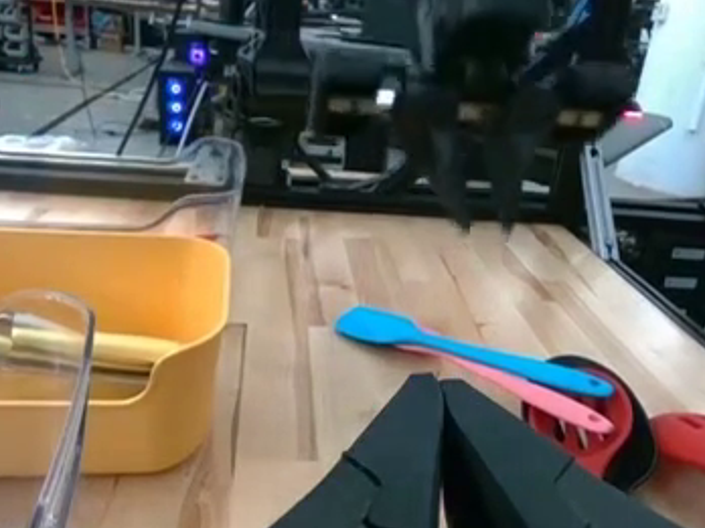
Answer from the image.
Measured from the camera, pixel (130, 37) is 405.6 cm away.
The z-distance from the camera to pixel (432, 492) is 6.7 cm.
Depth-wise, of pixel (335, 425) and pixel (63, 490), the nearer is pixel (63, 490).
The image puts pixel (355, 247) at a depth of 62.6 cm.
The distance from the camera to pixel (98, 37) is 403.0 cm.
The real-world distance between pixel (63, 59) and pixel (98, 37) is approximately 25.2 cm.
